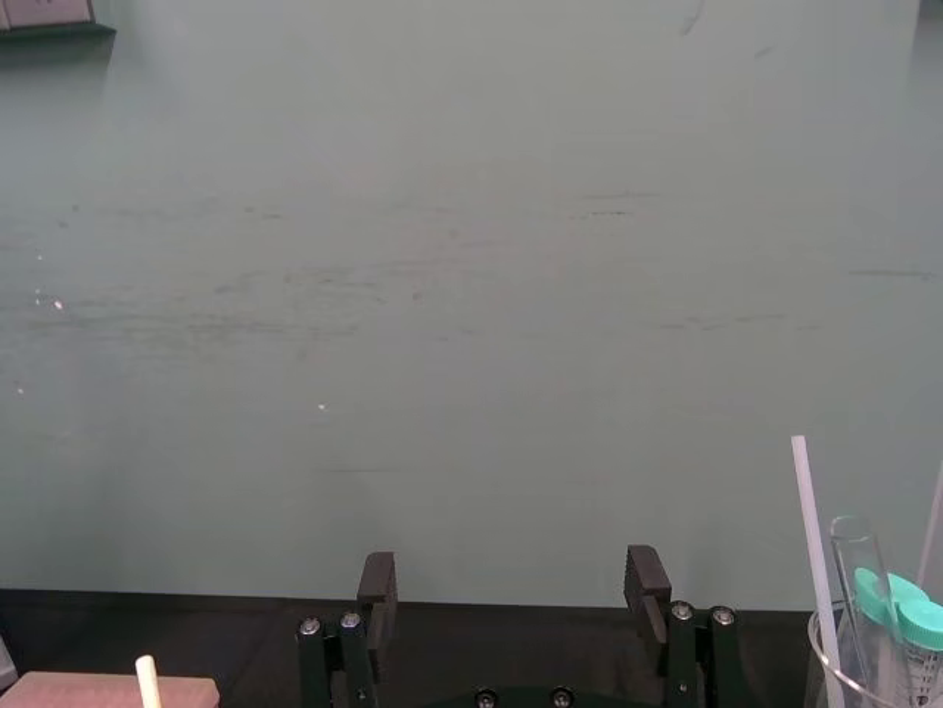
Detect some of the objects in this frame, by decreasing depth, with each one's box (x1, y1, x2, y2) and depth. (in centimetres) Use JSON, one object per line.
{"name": "white plastic straw", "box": [791, 435, 844, 708], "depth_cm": 30.2}
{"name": "clear glass test tube", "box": [830, 516, 914, 708], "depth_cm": 26.6}

